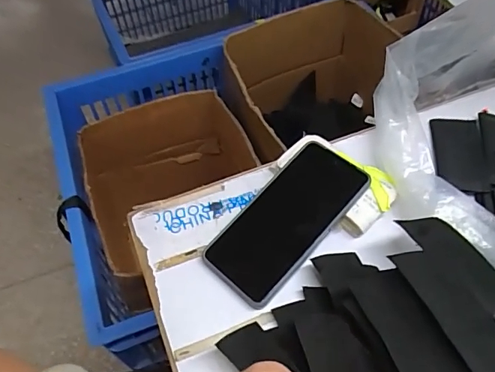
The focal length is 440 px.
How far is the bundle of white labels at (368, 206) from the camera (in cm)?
43.0
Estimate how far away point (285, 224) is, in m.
0.42
